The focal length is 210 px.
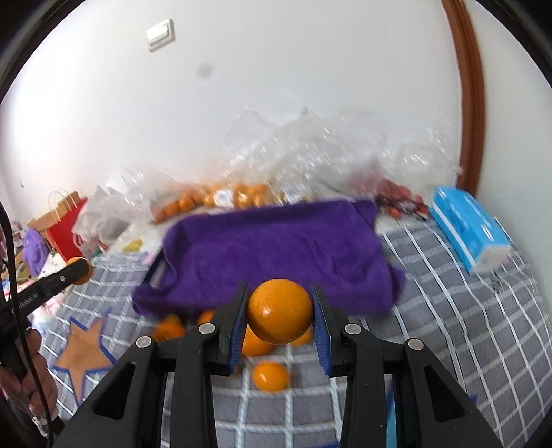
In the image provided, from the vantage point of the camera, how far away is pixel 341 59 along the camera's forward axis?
1.119 feet

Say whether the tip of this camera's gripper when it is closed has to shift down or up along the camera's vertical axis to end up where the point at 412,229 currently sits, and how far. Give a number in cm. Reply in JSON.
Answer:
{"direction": "up", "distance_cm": 4.6}

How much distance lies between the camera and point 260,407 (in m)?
0.146

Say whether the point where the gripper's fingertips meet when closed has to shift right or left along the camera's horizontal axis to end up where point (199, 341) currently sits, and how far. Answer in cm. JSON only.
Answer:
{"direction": "left", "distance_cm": 3.1}

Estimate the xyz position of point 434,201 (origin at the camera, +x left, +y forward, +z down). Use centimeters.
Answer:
(-27.4, 30.1, -6.0)

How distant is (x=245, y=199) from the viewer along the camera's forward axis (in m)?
0.436

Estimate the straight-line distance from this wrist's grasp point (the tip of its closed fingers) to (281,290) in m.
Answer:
0.030

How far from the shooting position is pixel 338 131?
316 mm

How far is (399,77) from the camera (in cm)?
33.9

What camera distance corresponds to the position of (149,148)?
0.502 metres

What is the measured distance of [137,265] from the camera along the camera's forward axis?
0.344 meters

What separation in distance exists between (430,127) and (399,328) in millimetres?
417

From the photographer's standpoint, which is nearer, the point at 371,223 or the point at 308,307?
the point at 308,307

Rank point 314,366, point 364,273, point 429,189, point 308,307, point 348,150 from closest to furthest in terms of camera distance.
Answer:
point 308,307
point 314,366
point 364,273
point 348,150
point 429,189

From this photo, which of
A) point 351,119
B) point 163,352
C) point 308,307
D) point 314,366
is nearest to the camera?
point 163,352

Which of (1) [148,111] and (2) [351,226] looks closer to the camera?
(2) [351,226]

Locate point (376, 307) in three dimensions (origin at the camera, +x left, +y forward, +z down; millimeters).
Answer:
(-105, 206, 79)

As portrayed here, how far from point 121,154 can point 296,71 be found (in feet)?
1.923

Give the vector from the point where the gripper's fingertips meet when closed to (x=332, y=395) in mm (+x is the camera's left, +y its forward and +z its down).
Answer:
(-46, 19, 108)

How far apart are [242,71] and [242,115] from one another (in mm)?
147

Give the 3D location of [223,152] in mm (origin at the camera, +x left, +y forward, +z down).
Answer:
(127, 439, -185)

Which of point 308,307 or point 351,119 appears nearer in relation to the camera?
point 308,307

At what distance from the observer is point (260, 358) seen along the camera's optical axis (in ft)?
0.634

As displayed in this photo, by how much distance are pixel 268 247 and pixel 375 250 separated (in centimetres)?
16.4

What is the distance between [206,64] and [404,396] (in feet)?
1.999

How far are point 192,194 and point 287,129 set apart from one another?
28.7 cm

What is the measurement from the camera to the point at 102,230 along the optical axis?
19.77 inches
